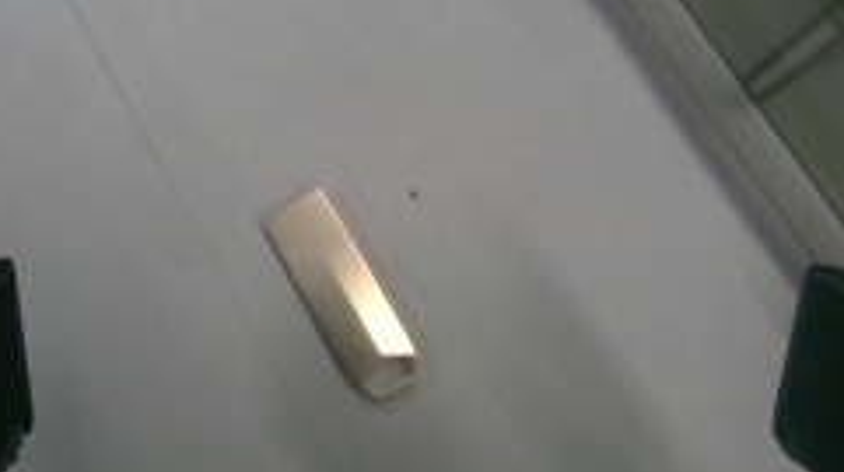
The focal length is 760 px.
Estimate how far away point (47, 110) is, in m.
0.147
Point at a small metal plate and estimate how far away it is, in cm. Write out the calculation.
Location: (351, 309)
Opposite edges: (293, 200), (395, 391)
Apparent size = √((395 - 293)² + (391 - 200)²) = 217 px
Actual size ≈ 3.9 cm
Distance = focal length · actual size / apparent size = 760 · 3.9 / 217 = 13.7 cm
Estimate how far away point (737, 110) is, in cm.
13.8
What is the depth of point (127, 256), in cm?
14.1
